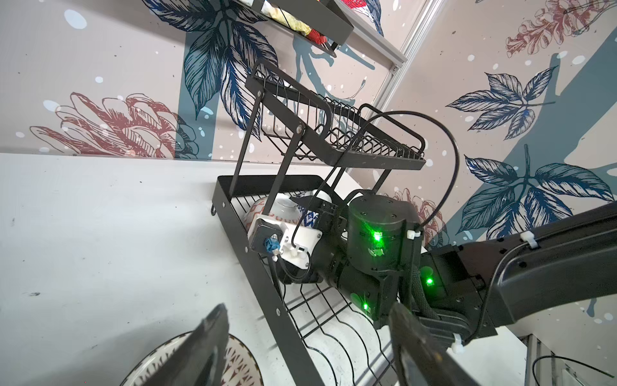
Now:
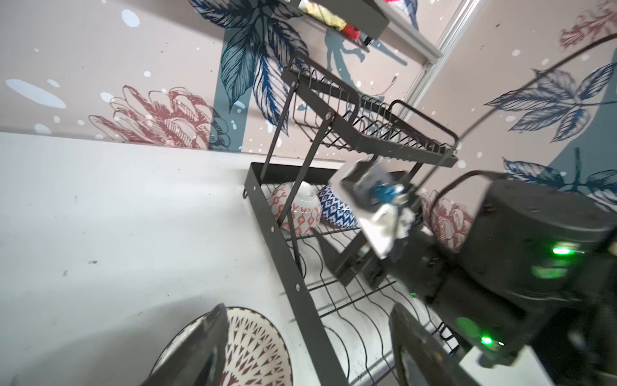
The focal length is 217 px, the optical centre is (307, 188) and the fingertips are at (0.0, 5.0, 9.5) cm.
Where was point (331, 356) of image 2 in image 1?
[316, 379]
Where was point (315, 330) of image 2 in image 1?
[298, 353]
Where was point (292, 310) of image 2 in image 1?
[272, 334]
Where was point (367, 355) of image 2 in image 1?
[353, 369]
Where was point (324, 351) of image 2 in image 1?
[307, 374]
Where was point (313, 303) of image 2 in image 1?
[294, 323]
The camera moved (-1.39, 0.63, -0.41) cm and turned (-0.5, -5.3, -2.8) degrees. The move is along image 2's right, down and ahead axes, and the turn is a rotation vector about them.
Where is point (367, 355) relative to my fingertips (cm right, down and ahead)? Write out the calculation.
In image 1: (353, 369)
Lens distortion: small, but non-square pixels can throw off triangulation
Depth by eye ≈ 29.5 cm
Right of the camera ≈ 8.2 cm
Down from the camera ≈ 21.3 cm
Offset = (right, down, depth) − fingertips = (8.2, 21.3, 29.5) − (0.0, 5.0, 9.5) = (8.2, 16.3, 20.0) cm
Between the fingers? no
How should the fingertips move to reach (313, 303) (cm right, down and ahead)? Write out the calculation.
In image 1: (294, 323)
Lens distortion: small, but non-square pixels can throw off triangulation
Depth by eye ≈ 25.6 cm
Right of the camera ≈ 0.7 cm
Down from the camera ≈ 12.7 cm
Offset = (right, down, depth) − fingertips = (0.7, 12.7, 25.6) − (0.0, 5.0, 9.5) = (0.7, 7.7, 16.1) cm
Between the fingers? no
